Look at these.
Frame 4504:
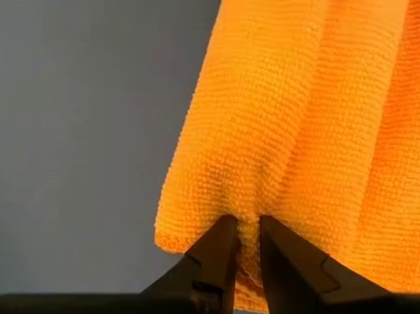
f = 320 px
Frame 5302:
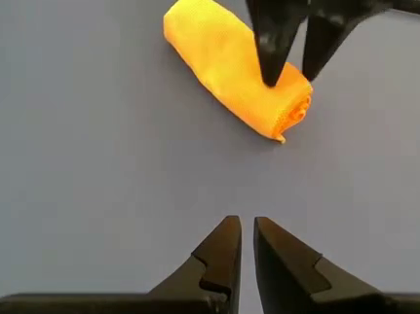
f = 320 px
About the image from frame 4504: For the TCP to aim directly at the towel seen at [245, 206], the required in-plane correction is 0.0 cm left and 0.9 cm up.
